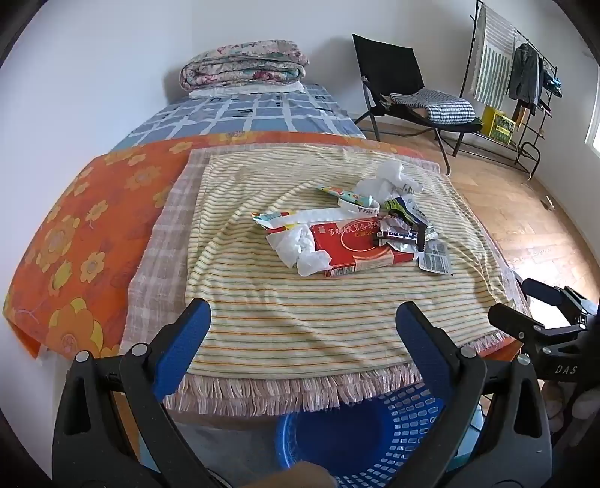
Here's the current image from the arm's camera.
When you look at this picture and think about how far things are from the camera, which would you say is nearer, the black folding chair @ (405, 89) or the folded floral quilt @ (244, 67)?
folded floral quilt
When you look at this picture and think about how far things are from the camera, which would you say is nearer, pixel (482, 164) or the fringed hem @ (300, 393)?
fringed hem @ (300, 393)
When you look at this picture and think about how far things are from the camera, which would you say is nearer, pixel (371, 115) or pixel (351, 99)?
pixel (371, 115)
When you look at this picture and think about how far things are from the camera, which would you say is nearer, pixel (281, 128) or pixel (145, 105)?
pixel (281, 128)
